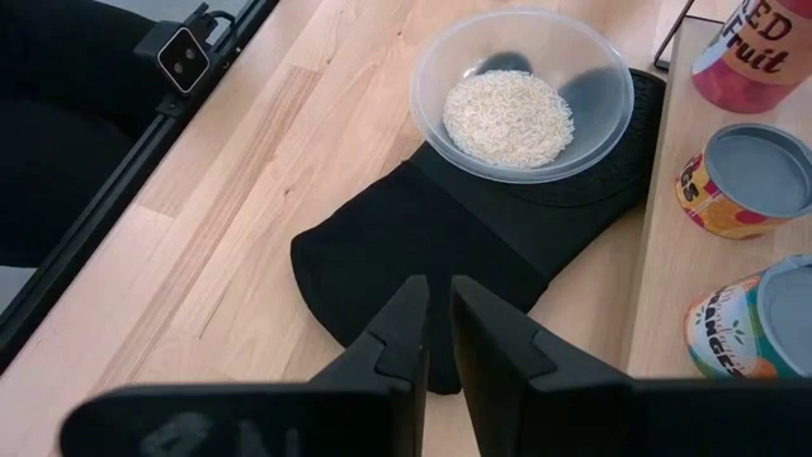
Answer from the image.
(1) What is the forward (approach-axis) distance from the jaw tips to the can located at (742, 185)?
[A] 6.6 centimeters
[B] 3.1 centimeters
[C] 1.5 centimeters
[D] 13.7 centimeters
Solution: D
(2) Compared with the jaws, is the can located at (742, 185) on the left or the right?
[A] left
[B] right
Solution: B
